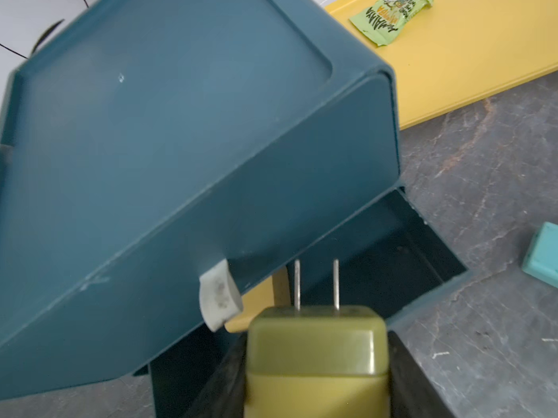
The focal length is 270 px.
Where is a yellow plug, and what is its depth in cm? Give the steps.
Pixel: (316, 349)
Endpoints: (247, 343), (387, 343)
Size in pixels = 387 - 247 = 140 px
Actual size ≈ 4.0 cm
Depth = focal length × actual size / size in pixels = 270 × 4.0 / 140 = 7.7 cm
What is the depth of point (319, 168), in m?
0.099
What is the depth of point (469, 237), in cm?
25.5
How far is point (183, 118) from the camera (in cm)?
10.4
